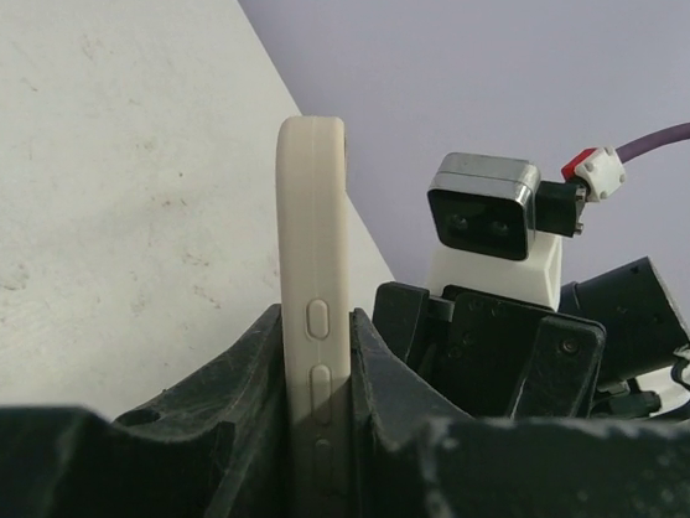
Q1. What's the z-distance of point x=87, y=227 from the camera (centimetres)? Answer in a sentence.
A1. Point x=87, y=227 appears at a camera distance of 36cm.

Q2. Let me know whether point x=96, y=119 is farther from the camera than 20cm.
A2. Yes

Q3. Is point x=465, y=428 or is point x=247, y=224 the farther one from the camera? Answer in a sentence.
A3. In this photo, of point x=465, y=428 and point x=247, y=224, the more distant one is point x=247, y=224.

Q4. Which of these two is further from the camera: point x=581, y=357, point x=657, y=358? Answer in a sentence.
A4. Of the two, point x=581, y=357 and point x=657, y=358, the farther is point x=657, y=358.

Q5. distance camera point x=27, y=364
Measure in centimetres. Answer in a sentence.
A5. The estimated depth of point x=27, y=364 from the camera is 29cm.

